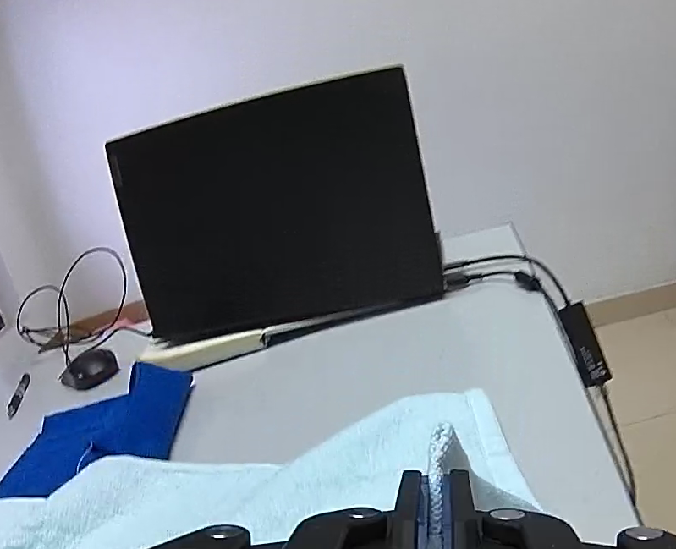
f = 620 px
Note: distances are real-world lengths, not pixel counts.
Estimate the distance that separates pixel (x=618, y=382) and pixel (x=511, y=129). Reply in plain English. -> The distance of pixel (x=618, y=382) from pixel (x=511, y=129) is about 2.7 ft.
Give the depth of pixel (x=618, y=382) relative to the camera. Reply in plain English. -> Looking through the camera, pixel (x=618, y=382) is about 5.4 ft away.
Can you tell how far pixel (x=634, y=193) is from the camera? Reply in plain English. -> The camera sees pixel (x=634, y=193) at a depth of 6.1 ft.
